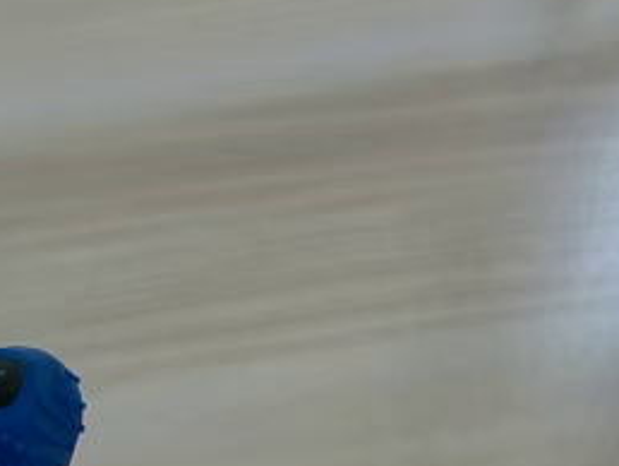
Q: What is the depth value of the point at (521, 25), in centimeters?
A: The camera sees the point at (521, 25) at a depth of 28.5 centimeters.
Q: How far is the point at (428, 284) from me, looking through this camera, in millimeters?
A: In camera coordinates, the point at (428, 284) has a depth of 253 millimeters.
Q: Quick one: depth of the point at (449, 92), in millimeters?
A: The point at (449, 92) sits 278 millimeters from the camera.
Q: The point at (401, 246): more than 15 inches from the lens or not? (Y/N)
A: N.
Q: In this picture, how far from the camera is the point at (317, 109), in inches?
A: The point at (317, 109) lies at roughly 11.1 inches from the camera.
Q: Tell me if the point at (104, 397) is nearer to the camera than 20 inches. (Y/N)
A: Y.
